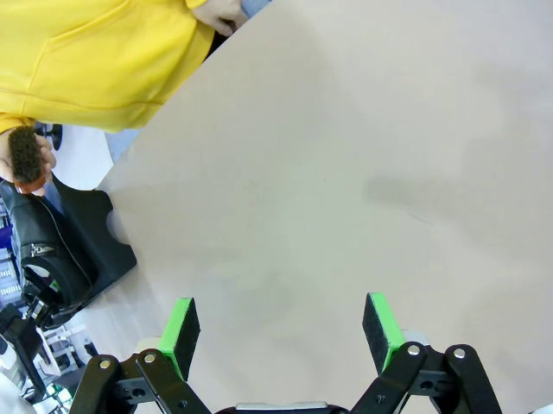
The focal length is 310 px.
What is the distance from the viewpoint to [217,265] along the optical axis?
17.21 inches

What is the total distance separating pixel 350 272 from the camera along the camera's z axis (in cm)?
33.5

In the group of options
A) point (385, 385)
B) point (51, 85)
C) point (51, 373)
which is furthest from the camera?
point (51, 373)

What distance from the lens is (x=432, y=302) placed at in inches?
11.45

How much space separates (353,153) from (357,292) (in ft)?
0.50

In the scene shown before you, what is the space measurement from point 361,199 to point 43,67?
487 millimetres

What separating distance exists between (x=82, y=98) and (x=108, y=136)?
188.9 centimetres

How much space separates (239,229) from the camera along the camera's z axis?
404 mm

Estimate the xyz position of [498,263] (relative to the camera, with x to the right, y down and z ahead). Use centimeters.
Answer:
(21.6, 4.9, 24.9)

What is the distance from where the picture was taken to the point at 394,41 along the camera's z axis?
264 mm

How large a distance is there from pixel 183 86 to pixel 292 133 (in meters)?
0.19

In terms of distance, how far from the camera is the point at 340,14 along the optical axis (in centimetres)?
28.5

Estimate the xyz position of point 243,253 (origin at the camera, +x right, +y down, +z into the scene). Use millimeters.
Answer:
(-44, 52, 408)

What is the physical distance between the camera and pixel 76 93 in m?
0.40

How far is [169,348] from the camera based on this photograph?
3.72 inches

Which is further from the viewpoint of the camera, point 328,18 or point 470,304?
point 328,18

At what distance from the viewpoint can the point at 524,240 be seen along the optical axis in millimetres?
232

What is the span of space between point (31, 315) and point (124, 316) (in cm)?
26.1

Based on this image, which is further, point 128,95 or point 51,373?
point 51,373

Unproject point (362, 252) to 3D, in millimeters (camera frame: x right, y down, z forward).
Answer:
(91, 41, 324)

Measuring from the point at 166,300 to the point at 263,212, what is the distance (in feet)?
0.91

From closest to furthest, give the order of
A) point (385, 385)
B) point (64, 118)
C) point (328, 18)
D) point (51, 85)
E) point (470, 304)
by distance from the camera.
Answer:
point (385, 385) → point (470, 304) → point (328, 18) → point (51, 85) → point (64, 118)

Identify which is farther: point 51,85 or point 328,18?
point 51,85
